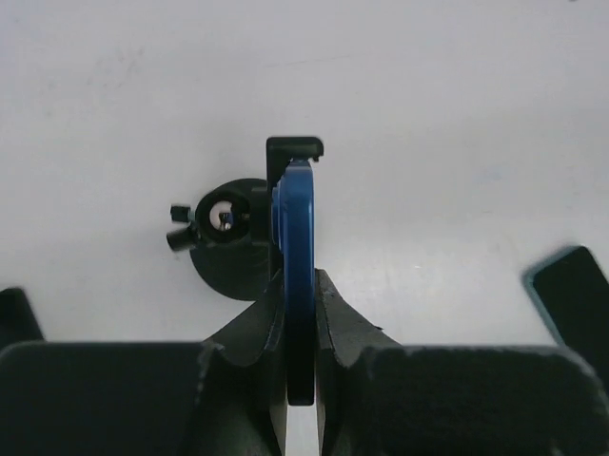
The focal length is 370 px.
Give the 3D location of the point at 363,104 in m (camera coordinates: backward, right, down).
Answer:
(-0.363, 0.056, -0.126)

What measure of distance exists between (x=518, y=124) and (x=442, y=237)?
139 mm

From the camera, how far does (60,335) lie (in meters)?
0.33

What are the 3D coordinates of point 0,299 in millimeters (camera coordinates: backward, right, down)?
(-325, -270, 58)

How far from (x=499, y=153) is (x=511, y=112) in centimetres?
4.5

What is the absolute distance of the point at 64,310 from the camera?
33.6 cm

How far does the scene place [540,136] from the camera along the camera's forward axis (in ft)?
1.21

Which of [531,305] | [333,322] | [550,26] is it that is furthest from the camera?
[550,26]

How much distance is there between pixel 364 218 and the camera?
353mm

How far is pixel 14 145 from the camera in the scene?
34.7 cm

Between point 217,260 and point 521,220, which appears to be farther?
point 521,220

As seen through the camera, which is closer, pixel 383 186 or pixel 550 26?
pixel 383 186

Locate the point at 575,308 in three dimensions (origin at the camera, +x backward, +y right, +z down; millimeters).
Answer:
(-347, 252, 70)

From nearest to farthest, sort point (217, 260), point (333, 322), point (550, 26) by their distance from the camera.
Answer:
point (333, 322) → point (217, 260) → point (550, 26)

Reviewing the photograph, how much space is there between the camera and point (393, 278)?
0.35 meters

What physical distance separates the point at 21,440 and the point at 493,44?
1.498 ft

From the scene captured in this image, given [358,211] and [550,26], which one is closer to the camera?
[358,211]

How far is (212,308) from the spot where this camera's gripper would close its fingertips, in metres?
0.21

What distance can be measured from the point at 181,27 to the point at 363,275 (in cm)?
29.9

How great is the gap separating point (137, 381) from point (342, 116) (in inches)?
14.02

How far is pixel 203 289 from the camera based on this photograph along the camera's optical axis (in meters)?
0.34

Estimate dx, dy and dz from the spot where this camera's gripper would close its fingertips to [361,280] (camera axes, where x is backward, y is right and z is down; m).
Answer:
(-0.198, 0.052, 0.026)

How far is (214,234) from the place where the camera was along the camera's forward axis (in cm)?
24.3

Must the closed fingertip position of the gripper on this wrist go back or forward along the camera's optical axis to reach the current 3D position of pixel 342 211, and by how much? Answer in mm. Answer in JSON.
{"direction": "forward", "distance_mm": 203}

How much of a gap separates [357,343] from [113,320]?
0.32 meters

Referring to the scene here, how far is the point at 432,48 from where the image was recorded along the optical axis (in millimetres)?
372

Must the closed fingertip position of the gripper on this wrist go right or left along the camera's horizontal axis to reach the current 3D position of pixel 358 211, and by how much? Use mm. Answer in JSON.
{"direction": "right", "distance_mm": 50}
